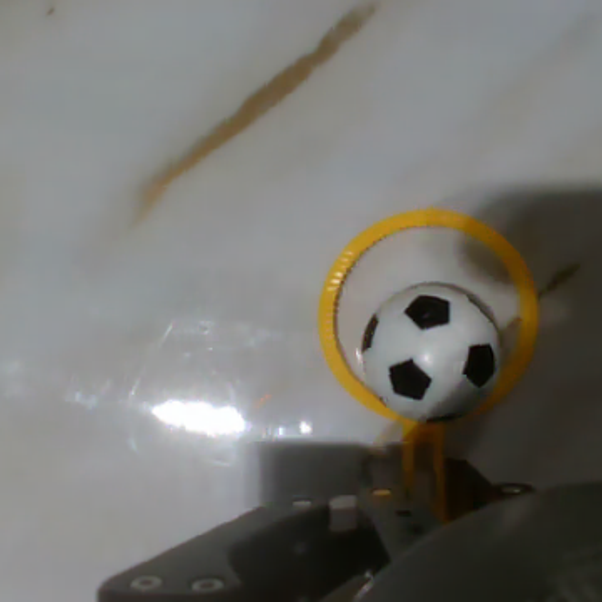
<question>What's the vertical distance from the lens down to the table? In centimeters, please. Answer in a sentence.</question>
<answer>It's 23.5 centimeters up.</answer>
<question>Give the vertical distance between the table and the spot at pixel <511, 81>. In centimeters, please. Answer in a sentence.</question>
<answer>Its height is 0.0 centimeters.</answer>
